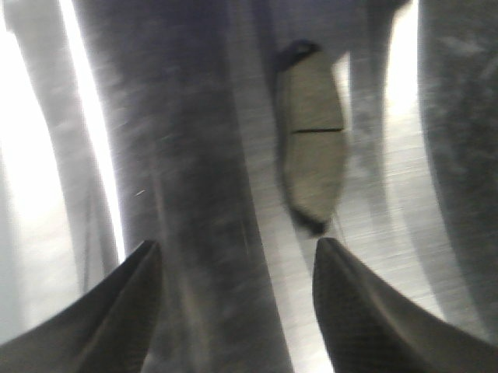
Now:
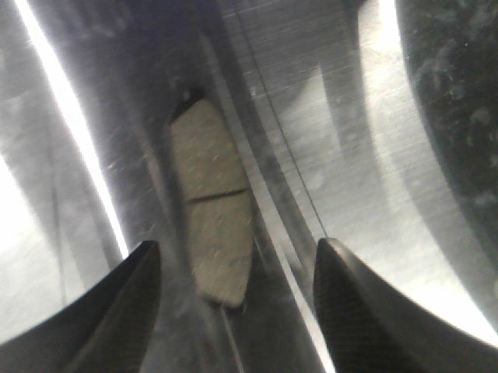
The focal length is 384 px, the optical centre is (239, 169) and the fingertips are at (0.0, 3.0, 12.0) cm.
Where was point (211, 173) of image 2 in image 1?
[318, 110]
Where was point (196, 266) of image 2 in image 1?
[296, 183]
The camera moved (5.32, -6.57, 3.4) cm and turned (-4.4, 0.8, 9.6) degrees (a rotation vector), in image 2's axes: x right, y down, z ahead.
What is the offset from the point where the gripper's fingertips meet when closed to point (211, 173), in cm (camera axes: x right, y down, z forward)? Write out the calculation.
Match in image 1: (318, 110)
Lens distortion: small
Corrected for the turn = (318, 110) rotated by (4.4, -0.8, -9.6) degrees = (300, 68)
Parallax in y = 68 - 173 = -105 px
Pixels from centre = 68 - 169 = -101 px
Depth = (focal length * move down - pixels from centre * move ahead) / parallax = (384 * (-6.57) - (-101) * 3.4) / (-105) = (-2522.88 - (-343.4)) / (-105) = -2179.48 / (-105) = 20.8 cm
Right of the camera = (x - centre x) * depth / focal length = (211 - 239) * 20.8 / 384 = -1.5 cm
Down from the camera = (y - centre y) * depth / focal length = (173 - 169) * 20.8 / 384 = 0.2 cm
Offset = (right, down, depth) - fingertips = (-1.5, 0.2, 20.8) - (0.0, 3.0, 12.0) = (-1.5, -2.8, 8.8) cm
Between the fingers? no
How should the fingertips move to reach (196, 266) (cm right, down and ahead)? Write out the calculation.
Match in image 1: (296, 183)
Lens distortion: small
Corrected for the turn = (296, 183) rotated by (4.4, -0.8, -9.6) degrees = (290, 144)
Parallax in y = 144 - 266 = -122 px
Pixels from centre = 144 - 169 = -25 px
Depth = (focal length * move down - pixels from centre * move ahead) / parallax = (384 * (-6.57) - (-25) * 3.4) / (-122) = (-2522.88 - (-85)) / (-122) = -2437.88 / (-122) = 20.0 cm
Right of the camera = (x - centre x) * depth / focal length = (196 - 239) * 20.0 / 384 = -2.2 cm
Down from the camera = (y - centre y) * depth / focal length = (266 - 169) * 20.0 / 384 = 5.1 cm
Offset = (right, down, depth) - fingertips = (-2.2, 5.1, 20.0) - (0.0, 3.0, 12.0) = (-2.2, 2.1, 8.0) cm
Between the fingers? no
